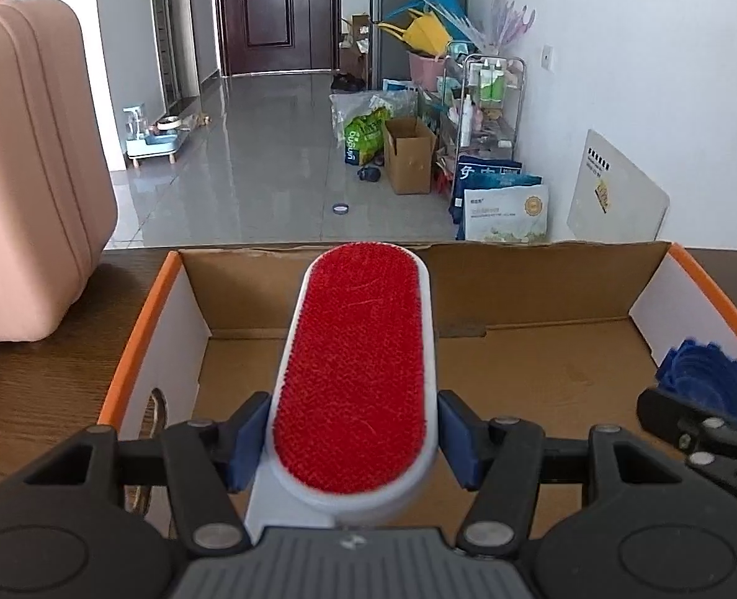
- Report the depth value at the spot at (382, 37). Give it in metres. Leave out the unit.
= 2.39
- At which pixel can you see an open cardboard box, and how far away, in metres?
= (544, 271), 0.27m
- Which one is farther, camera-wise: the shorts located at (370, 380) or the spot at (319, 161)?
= not in frame
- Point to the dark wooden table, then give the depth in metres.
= (17, 401), 0.24m
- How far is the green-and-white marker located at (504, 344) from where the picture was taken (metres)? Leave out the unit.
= not in view
